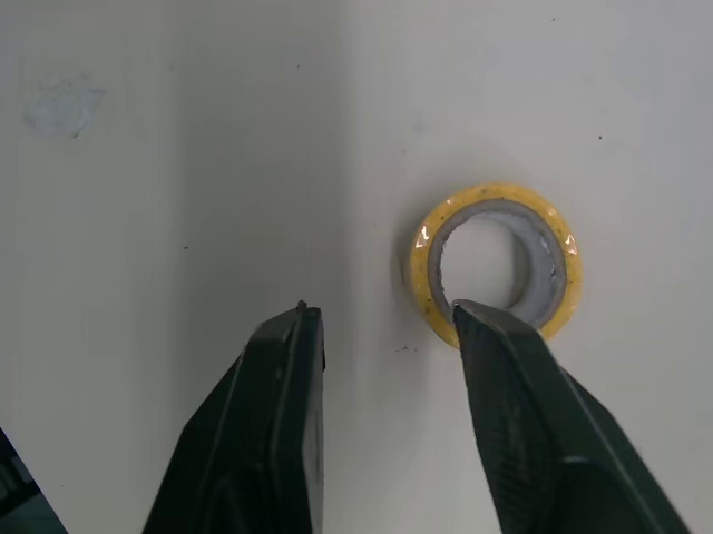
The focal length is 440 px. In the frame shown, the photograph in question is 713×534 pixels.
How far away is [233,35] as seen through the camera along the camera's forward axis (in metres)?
0.123

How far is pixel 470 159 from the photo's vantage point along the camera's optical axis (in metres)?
0.125

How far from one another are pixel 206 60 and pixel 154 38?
16mm

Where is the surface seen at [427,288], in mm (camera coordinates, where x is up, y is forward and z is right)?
(-6, 113, 19)

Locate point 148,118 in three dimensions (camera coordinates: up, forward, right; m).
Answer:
(0.042, 0.125, -0.059)

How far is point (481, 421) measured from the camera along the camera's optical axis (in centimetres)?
8.1

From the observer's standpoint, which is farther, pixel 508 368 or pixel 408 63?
pixel 408 63

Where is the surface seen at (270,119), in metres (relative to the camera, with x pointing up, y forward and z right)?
(0.042, 0.124, -0.024)

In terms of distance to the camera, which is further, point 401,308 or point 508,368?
point 401,308

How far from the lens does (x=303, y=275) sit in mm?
126

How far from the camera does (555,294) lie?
0.115m

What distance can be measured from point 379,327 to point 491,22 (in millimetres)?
93

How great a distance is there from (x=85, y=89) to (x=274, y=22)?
5.8 cm

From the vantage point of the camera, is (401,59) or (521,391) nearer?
(521,391)

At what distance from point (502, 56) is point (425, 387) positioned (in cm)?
9.8

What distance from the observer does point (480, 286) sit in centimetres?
12.3

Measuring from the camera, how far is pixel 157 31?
0.406 feet

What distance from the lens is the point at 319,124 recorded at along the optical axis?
125 mm

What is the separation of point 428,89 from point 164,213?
0.083 m

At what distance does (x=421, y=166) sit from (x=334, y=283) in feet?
0.137

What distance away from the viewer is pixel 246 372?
67 millimetres
